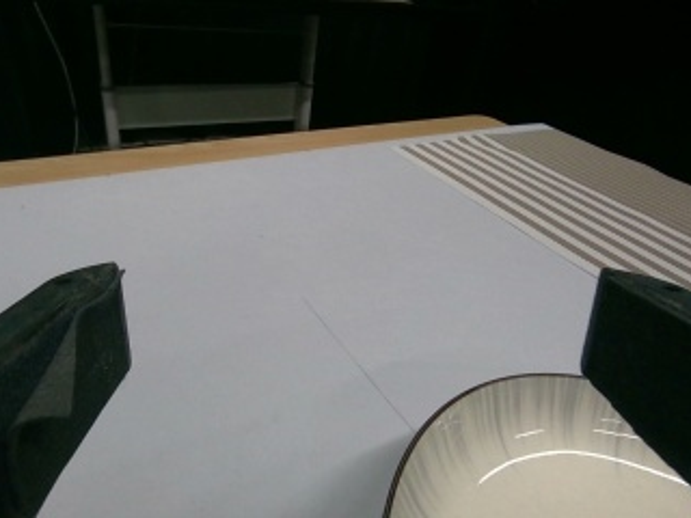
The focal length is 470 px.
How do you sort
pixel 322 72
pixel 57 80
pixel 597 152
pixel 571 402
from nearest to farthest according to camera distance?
pixel 571 402
pixel 597 152
pixel 57 80
pixel 322 72

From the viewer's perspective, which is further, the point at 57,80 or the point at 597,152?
the point at 57,80

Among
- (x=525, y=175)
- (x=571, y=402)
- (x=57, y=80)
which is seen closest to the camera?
(x=571, y=402)

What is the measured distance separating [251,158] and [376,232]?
163mm

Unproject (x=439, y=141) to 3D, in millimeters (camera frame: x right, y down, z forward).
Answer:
(111, -141, 573)

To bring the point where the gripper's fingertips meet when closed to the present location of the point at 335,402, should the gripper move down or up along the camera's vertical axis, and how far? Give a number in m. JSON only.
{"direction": "down", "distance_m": 0.065}

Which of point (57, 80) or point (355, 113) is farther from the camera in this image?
point (355, 113)

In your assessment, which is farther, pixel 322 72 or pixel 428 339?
pixel 322 72

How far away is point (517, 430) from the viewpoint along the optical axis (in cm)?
20.5

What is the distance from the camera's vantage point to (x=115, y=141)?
155.8 centimetres

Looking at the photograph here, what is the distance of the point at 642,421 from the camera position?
8.1cm

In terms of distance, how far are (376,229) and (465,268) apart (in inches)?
2.98

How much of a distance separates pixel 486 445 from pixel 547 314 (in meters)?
0.155

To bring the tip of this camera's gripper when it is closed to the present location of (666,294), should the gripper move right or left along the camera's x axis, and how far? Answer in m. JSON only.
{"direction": "right", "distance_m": 0.051}

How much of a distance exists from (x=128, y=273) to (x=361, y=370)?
16.0 cm

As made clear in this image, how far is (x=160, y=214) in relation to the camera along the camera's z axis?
0.352 metres

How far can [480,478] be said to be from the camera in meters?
0.192

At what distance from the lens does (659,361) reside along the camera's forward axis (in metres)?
0.077

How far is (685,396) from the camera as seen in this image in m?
0.073

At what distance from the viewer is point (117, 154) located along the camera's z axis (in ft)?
1.507

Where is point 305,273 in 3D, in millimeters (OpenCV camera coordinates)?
(-28, 10, 320)

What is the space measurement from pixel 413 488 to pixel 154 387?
0.132m

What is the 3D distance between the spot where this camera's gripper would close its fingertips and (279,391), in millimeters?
139

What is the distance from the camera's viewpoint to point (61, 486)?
0.177 metres

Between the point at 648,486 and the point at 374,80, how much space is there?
6.449 ft

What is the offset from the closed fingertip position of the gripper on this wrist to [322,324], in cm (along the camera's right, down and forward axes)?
(-1.4, 3.2, 16.8)

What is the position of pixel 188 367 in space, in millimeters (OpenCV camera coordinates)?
(-82, 57, 237)
